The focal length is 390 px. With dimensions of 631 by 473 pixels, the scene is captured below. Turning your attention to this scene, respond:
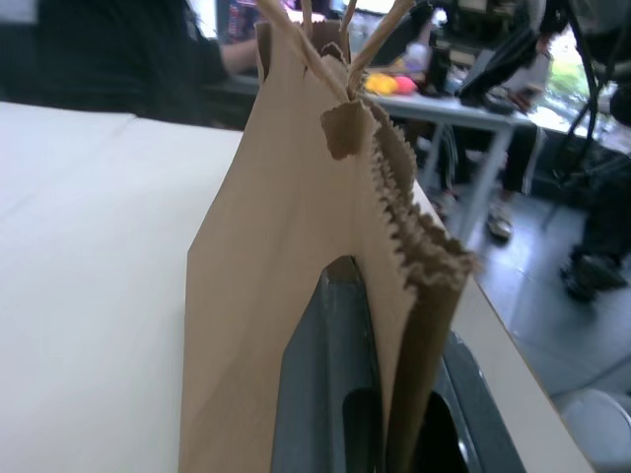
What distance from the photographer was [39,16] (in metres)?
0.815

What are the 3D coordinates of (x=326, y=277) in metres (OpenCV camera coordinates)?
(0.002, 0.008, 0.077)

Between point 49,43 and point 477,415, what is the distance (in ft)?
3.529

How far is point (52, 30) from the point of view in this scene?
82.4 cm

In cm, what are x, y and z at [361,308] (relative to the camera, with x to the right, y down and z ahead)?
(0.8, 1.2, 7.0)

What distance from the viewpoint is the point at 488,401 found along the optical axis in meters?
0.063

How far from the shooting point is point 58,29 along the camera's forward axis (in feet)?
2.701

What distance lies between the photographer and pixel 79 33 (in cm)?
82.3

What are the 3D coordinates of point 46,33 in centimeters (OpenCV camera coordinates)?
(-57.5, -44.2, 82.6)

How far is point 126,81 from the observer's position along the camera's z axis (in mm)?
859

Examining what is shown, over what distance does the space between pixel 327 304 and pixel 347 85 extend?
0.051 meters

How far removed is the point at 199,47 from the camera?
875 mm

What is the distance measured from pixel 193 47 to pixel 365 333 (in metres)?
0.961

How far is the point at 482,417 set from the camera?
0.197ft

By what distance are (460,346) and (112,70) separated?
0.994m

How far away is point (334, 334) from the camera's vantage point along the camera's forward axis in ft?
0.211
